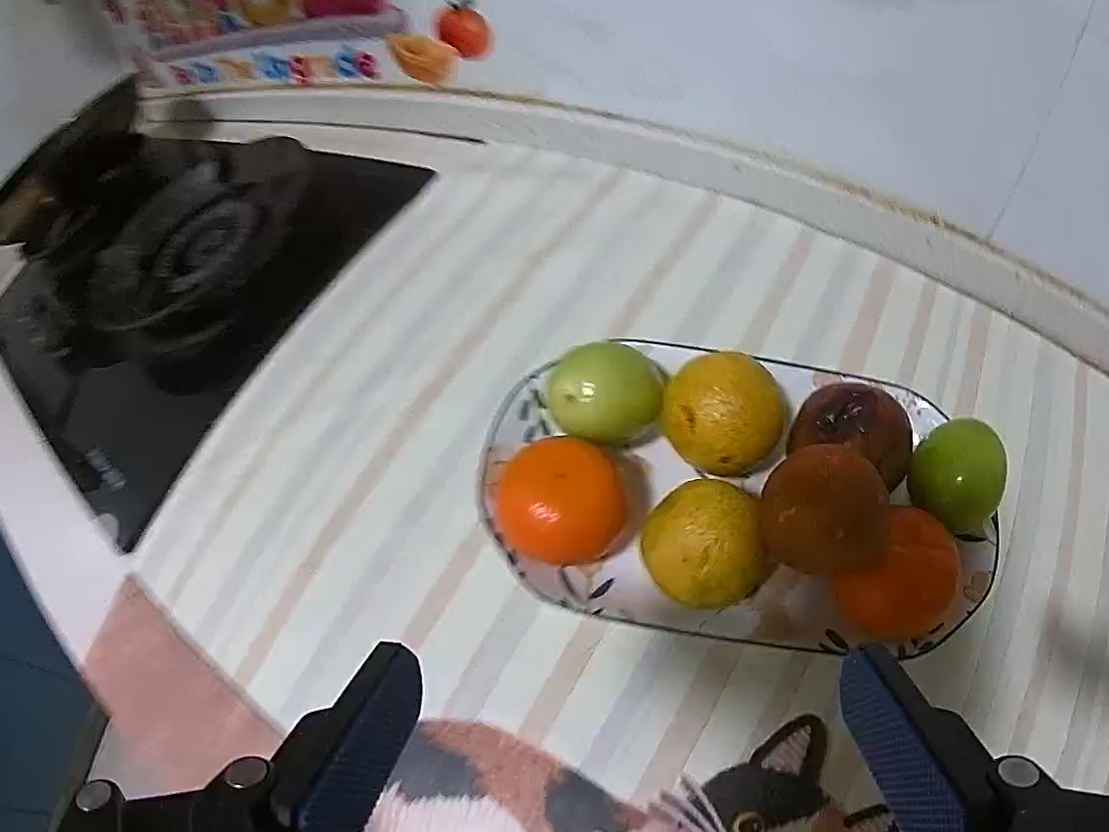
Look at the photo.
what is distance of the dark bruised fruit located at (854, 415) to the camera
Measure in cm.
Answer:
26.6 centimeters
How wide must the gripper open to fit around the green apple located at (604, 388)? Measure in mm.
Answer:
58 millimeters
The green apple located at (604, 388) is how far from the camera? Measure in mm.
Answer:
286 millimeters
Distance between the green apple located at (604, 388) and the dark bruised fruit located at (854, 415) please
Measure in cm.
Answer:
12.0 centimeters
